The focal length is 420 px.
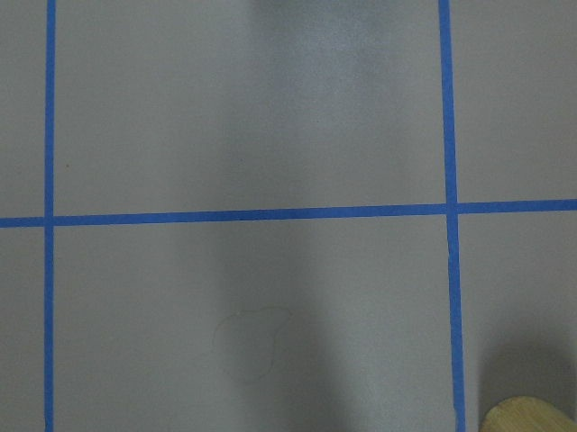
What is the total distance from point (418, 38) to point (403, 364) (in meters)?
0.307

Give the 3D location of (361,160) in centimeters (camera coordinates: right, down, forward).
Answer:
(6.8, -5.1, 39.6)

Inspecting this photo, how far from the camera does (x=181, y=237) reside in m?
0.413

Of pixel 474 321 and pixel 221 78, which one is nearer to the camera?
pixel 474 321

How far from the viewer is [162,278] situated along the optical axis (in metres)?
0.414

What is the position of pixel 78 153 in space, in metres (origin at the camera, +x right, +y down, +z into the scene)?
(-0.216, -0.063, 0.428)

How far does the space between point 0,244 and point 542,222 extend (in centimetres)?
53.4

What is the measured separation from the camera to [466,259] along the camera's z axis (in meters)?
0.382

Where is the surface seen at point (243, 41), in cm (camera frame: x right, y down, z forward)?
(-4.5, -17.1, 41.3)

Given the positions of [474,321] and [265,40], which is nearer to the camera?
[474,321]

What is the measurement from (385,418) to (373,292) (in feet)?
0.379

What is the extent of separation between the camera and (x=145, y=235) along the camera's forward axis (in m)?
0.417

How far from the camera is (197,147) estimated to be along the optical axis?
414 millimetres

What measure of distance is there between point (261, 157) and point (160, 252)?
0.454 ft

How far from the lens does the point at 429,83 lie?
0.391m

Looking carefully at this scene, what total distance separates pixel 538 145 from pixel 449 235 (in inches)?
4.50

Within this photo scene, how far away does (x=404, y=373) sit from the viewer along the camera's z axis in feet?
1.262

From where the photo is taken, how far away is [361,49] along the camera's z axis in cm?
39.9

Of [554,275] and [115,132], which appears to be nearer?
[554,275]

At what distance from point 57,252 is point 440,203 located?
0.383 meters

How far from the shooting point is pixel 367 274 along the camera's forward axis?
39.1cm
